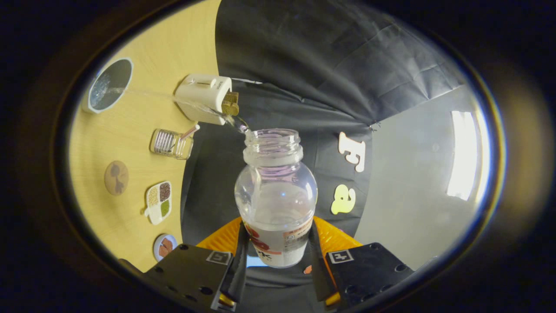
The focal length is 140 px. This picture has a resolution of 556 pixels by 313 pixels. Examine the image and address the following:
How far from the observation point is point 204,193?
26.76 inches

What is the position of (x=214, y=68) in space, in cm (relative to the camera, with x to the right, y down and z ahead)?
(-32.3, -52.3, 48.5)

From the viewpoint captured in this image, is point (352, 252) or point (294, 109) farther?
point (294, 109)

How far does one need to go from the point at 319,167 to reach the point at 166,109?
90.9cm

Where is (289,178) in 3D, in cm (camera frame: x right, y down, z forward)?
(0.5, 1.2, 9.1)

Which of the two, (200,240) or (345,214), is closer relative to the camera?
(200,240)

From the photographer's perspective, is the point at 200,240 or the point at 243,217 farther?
the point at 200,240

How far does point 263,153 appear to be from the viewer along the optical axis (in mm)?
85

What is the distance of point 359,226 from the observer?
3.380 feet

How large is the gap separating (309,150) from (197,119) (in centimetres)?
69.9

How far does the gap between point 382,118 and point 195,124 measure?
4.761 ft

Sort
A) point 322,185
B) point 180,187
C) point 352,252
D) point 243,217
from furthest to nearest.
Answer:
1. point 322,185
2. point 180,187
3. point 243,217
4. point 352,252

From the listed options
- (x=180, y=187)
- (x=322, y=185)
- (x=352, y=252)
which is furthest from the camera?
(x=322, y=185)

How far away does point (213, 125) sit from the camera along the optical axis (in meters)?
0.76

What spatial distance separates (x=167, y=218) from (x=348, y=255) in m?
0.62

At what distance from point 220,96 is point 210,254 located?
0.44 m

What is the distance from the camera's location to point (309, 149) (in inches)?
36.47

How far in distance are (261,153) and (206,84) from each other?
417mm

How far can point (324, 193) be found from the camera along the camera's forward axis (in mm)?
916

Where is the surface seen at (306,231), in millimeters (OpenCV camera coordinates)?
(21, 65, 104)

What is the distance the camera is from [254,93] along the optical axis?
34.45 inches

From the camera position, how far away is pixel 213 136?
74.8 centimetres

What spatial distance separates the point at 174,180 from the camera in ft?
1.51
